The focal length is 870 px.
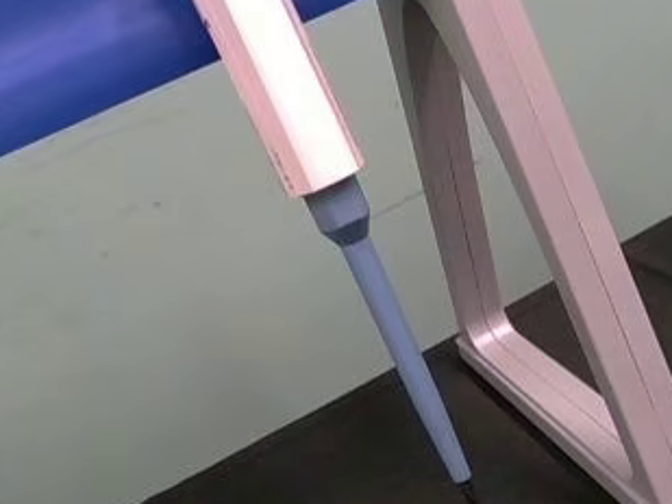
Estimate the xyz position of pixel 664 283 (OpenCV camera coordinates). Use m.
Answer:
(0.148, 0.014, 0.393)

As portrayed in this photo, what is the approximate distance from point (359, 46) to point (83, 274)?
0.909ft

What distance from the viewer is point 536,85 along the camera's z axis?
10.14 inches

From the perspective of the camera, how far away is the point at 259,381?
723 mm

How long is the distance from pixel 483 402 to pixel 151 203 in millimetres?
368

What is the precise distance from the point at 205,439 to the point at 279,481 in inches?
13.91

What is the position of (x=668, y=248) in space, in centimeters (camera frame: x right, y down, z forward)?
(15.8, -0.2, 41.5)

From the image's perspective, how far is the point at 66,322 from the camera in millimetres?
663

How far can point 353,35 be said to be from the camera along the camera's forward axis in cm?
67.0

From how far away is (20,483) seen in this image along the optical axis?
0.69 meters

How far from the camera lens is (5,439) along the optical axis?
67.5 centimetres

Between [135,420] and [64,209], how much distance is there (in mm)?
186

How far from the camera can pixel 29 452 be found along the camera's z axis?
0.68 metres

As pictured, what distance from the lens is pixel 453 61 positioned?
0.29m

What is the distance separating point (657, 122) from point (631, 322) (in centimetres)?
58.6

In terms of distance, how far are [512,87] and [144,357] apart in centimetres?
49.9

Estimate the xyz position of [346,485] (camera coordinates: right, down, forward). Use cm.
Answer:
(0.4, 9.9, 36.4)

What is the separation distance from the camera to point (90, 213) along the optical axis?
0.65m
